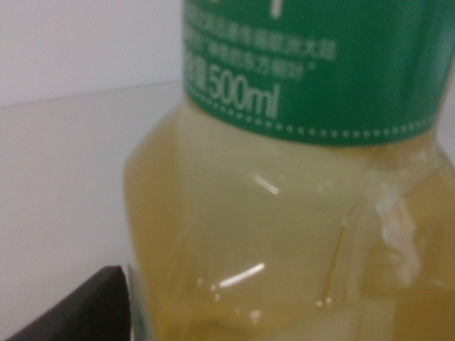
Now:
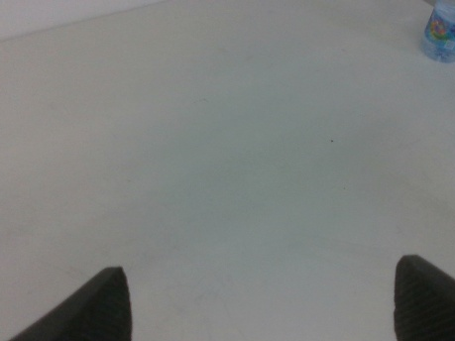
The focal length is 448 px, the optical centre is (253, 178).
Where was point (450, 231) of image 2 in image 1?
out of view
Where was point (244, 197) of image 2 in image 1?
out of view
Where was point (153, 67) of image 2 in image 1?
[96, 171]
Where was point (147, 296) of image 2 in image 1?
out of view
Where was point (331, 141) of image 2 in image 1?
hidden
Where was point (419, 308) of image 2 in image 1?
on the gripper
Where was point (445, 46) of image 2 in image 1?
out of view
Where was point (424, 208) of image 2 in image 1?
out of view
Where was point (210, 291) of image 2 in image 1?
out of view
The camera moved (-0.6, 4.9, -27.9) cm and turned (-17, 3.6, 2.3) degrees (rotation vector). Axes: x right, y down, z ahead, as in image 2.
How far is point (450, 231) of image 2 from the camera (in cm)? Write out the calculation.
In image 1: out of view, so can't triangulate
Depth ≈ 44.3 cm
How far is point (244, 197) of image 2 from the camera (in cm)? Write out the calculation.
In image 1: out of view, so can't triangulate
Depth ≈ 44.9 cm
